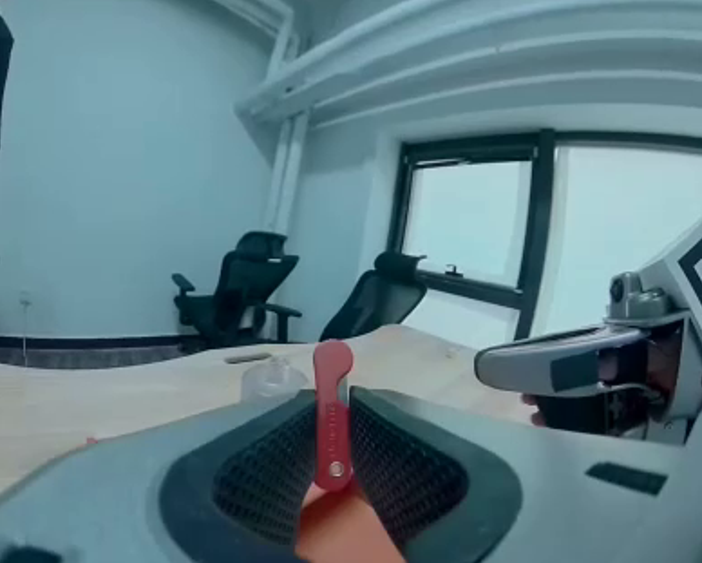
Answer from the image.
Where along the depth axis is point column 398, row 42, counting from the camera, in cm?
105.7
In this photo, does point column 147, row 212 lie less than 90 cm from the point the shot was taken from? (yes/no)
no
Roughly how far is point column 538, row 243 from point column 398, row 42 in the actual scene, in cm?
120.4
